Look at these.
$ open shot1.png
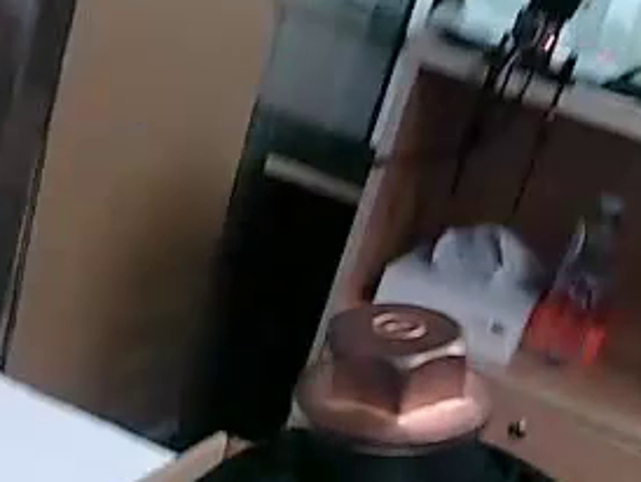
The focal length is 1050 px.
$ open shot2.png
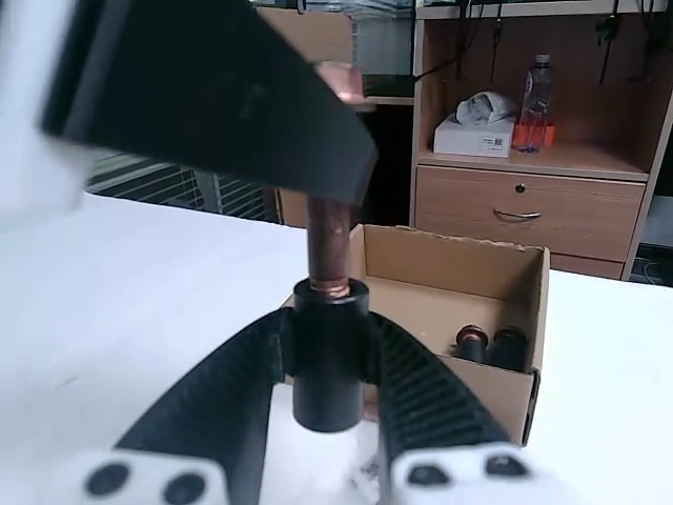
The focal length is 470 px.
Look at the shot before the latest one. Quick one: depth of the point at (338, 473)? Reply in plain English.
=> That's 0.4 feet.
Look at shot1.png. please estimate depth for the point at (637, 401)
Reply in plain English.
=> It's roughly 4.1 feet from the lens.
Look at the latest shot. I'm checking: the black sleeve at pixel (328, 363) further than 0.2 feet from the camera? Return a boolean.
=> True
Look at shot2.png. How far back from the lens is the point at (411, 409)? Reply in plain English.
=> The camera is 0.3 feet from the point at (411, 409).
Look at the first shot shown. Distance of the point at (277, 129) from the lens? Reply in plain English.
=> I'd estimate 6.2 feet.
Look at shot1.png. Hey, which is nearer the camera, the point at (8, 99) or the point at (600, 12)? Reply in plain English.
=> The point at (8, 99), I think.
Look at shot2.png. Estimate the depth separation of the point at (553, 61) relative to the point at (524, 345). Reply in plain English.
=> 2.9 feet farther.
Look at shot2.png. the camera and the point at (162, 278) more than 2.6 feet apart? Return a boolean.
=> False
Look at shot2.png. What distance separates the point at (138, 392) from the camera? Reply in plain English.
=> It's roughly 1.0 feet from the lens.
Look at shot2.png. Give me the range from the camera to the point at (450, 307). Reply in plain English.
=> It's roughly 1.3 feet from the lens.
